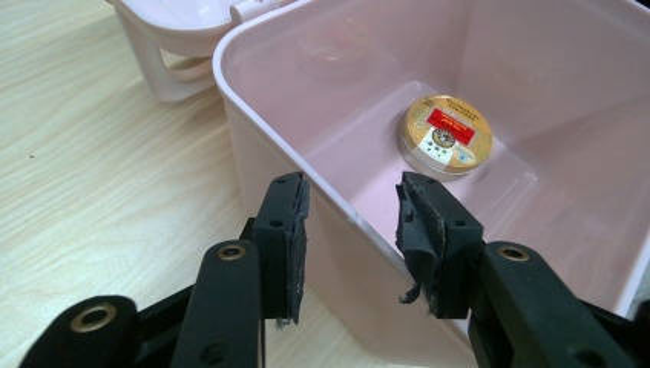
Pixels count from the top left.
How wide does the small round tin measure?
(A) 1 inch
(B) 3 inches
B
the small round tin or the box nearer to camera
(A) the box
(B) the small round tin
A
